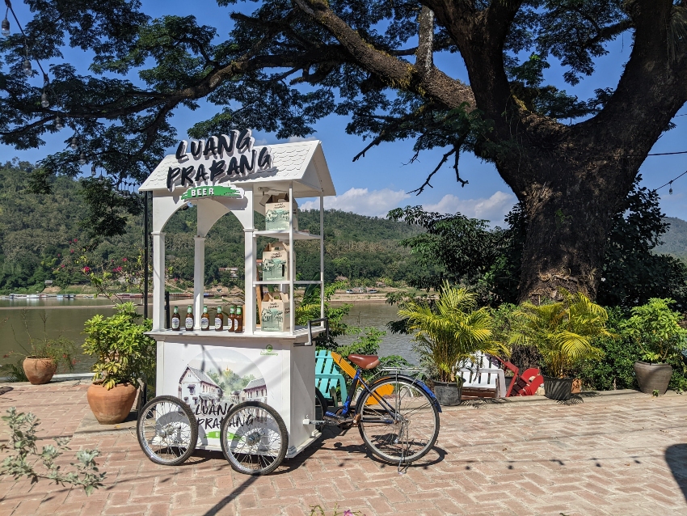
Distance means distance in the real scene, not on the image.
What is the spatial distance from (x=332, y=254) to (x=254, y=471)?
71.8 feet

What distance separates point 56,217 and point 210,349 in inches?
1974

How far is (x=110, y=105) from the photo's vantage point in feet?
35.3

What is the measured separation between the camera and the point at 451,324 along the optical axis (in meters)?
6.38

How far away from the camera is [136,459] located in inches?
176

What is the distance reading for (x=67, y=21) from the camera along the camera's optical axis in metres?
10.6

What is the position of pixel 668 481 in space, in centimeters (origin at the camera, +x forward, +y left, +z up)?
(402, -253, -174)

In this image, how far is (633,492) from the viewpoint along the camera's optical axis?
3816mm

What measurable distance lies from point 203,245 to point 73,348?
548 centimetres

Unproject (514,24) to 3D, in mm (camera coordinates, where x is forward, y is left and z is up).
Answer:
(12688, -4215, 5749)

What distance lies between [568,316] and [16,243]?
47.8 m

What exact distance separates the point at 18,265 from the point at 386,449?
33395 mm

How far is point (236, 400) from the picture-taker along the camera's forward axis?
4.35m

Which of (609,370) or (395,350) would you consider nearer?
(609,370)

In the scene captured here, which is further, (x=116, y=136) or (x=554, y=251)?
(x=116, y=136)

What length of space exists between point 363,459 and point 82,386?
5.85 meters

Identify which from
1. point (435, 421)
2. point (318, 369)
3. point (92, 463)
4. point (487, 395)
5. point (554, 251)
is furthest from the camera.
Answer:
point (554, 251)

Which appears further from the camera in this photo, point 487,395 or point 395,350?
point 395,350

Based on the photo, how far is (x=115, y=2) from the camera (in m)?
10.8

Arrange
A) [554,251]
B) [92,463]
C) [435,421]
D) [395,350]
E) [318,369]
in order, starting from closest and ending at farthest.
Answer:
1. [92,463]
2. [435,421]
3. [318,369]
4. [554,251]
5. [395,350]

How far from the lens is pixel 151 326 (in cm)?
573

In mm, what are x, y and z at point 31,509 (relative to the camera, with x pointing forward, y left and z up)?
(3506, 2123, -1710)

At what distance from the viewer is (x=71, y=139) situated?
11148 millimetres
